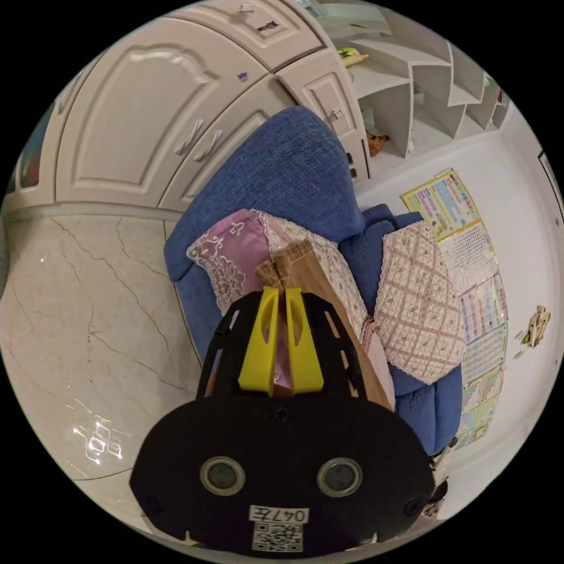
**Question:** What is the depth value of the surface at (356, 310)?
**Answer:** roughly 1031 mm

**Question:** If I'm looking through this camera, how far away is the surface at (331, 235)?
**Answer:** roughly 1072 mm

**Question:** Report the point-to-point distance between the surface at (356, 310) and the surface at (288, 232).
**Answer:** roughly 719 mm

